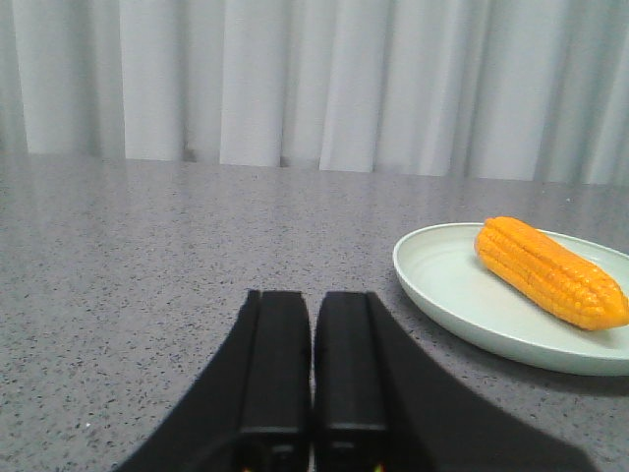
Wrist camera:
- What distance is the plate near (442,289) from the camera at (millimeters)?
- It's about 357 millimeters away.
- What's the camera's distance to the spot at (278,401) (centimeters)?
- The camera is 7.7 centimeters from the spot at (278,401).
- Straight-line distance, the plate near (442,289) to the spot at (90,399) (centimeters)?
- Around 23.9 centimeters, point to point.
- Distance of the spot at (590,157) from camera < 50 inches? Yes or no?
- Yes
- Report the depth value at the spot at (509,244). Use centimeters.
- That's 36.3 centimeters.
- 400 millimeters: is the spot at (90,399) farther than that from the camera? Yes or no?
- No
